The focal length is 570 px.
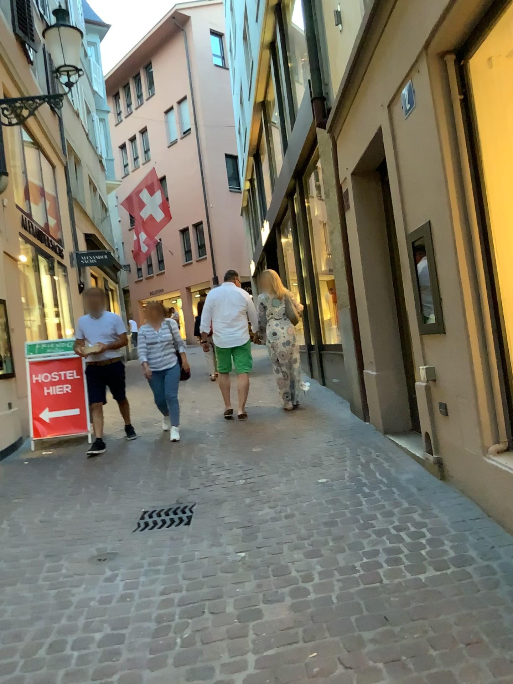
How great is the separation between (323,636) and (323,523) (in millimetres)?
1059

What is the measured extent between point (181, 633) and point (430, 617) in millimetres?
986

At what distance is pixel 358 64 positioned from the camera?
411 cm

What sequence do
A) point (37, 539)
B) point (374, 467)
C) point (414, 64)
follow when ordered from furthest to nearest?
point (374, 467) → point (37, 539) → point (414, 64)

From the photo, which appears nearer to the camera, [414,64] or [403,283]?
[414,64]

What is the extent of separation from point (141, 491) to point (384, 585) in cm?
235

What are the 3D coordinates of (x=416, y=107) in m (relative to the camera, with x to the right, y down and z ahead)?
(0.90, -1.27, 3.19)

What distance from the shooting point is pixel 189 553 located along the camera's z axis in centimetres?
307

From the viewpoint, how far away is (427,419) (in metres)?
3.72

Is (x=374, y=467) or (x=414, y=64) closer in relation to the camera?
(x=414, y=64)

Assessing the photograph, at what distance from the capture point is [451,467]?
339 cm

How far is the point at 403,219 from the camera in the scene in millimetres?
3594

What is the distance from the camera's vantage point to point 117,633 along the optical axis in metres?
2.38

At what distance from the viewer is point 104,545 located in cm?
332

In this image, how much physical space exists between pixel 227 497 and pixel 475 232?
7.71ft

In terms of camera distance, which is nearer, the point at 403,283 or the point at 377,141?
the point at 403,283

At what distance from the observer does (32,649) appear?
233cm

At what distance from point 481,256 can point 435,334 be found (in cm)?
69

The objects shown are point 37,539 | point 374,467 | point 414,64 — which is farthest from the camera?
point 374,467

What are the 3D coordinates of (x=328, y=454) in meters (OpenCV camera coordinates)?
(0.59, 0.97, 4.60)

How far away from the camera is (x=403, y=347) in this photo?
4.63 metres

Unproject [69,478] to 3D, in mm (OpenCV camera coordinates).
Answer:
(-1585, 1226, 4863)

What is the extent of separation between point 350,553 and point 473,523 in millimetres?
665
